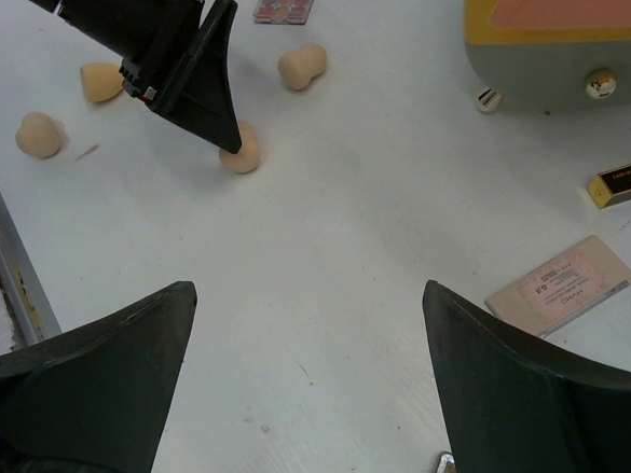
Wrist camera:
- greater camera distance (pixel column 210, row 116, pixel column 242, row 209): pixel column 242, row 209
- range pixel column 538, row 261 to pixel column 402, row 191: 5 in
- true distance pixel column 545, row 389 to pixel column 579, row 94: 15 in
- est. distance pixel column 242, row 209 to pixel column 103, row 418: 13 in
- distance from camera to pixel column 538, row 261: 13 in
- pixel column 579, row 94 range from camera: 14 in
- pixel column 402, row 191 vs pixel column 103, row 418 closest: pixel column 103, row 418
- measured depth of pixel column 545, row 389: 3 in
